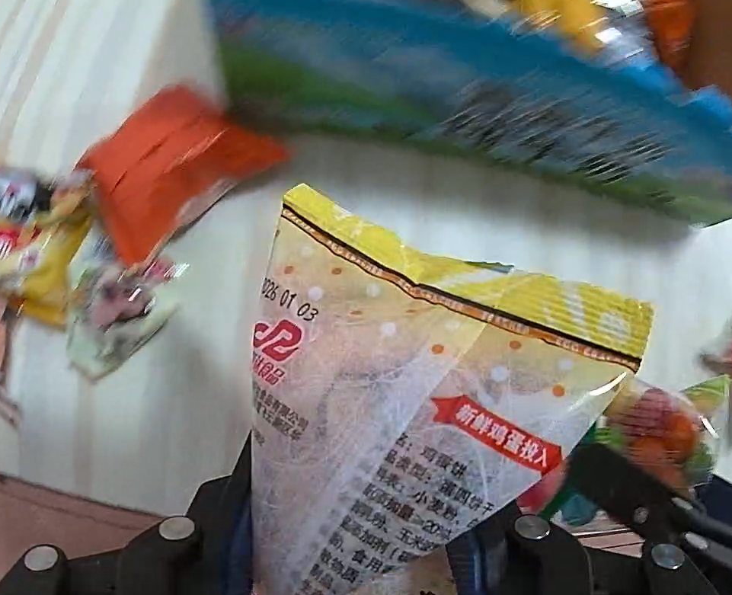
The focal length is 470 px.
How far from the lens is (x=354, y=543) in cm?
7.9

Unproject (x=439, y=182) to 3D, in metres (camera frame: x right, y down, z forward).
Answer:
(0.046, -0.072, 0.286)

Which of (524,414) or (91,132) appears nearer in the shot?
(524,414)

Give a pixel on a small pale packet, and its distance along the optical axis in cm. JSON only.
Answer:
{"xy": [119, 310], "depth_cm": 24.7}

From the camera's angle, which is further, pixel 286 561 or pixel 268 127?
pixel 268 127

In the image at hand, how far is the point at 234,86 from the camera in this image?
225 mm

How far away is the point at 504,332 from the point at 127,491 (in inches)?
9.99

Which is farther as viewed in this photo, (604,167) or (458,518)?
(604,167)

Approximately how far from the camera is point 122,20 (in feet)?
0.870

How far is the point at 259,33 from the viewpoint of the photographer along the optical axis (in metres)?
0.177

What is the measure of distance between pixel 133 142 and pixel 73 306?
0.338 feet

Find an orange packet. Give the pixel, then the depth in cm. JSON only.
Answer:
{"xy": [172, 172], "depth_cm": 23.2}

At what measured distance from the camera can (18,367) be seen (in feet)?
0.762

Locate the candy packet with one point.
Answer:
(658,432)

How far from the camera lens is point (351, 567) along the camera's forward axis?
0.080 m

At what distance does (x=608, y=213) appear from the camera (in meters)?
0.305

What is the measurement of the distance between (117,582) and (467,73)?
0.217m

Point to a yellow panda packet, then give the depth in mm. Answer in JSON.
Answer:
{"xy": [27, 247], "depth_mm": 232}

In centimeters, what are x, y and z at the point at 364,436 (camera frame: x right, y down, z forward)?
(0.0, 2.5, 8.1)

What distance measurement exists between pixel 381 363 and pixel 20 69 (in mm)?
359

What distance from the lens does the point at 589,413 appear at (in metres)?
0.072
